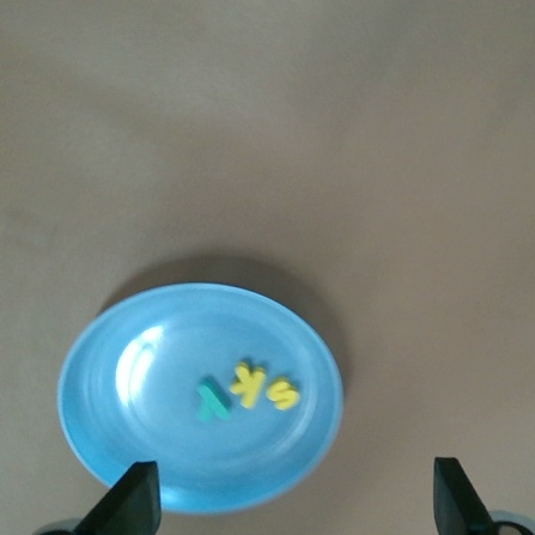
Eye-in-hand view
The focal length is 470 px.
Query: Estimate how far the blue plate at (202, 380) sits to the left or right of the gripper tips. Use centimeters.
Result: left by 8.3
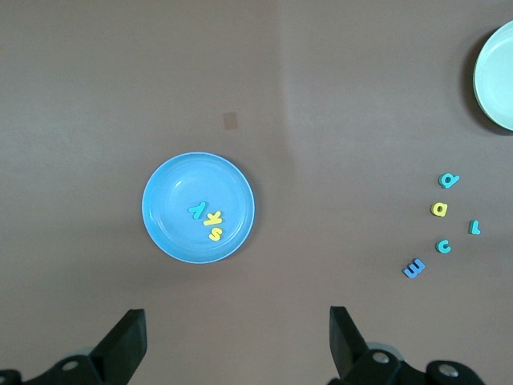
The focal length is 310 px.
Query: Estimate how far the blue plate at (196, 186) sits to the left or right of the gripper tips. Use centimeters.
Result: left by 10.2
